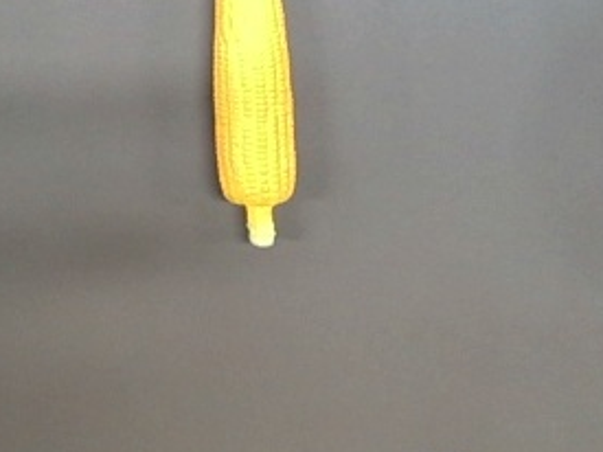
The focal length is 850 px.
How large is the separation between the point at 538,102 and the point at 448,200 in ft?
0.288

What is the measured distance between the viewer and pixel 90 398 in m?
0.622

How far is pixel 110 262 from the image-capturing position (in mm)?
591

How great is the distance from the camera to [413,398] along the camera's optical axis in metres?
0.632

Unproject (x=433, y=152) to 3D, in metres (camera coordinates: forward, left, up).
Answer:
(0.578, -0.087, 0.050)

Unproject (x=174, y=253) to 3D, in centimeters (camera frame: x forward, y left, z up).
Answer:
(59.1, 9.0, -1.9)

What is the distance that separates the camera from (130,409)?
0.626 m

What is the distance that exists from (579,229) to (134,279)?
309mm

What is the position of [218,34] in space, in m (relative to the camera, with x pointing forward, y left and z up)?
(0.531, 0.053, 0.122)

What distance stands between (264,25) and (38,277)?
24.1cm

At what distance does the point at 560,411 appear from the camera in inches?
25.20

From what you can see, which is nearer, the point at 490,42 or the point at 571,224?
the point at 490,42

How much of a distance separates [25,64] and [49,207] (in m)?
0.100

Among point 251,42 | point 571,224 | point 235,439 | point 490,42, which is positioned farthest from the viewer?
point 235,439

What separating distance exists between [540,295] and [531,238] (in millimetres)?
43

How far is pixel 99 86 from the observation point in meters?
0.554

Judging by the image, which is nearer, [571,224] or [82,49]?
[82,49]

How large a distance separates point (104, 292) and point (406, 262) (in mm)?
213

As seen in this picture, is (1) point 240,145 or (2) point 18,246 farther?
(2) point 18,246

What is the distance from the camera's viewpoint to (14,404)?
62.2 cm

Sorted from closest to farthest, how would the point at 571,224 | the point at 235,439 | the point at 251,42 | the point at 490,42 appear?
1. the point at 251,42
2. the point at 490,42
3. the point at 571,224
4. the point at 235,439

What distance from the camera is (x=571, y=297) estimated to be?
613 mm

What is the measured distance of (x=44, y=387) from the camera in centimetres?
61.8
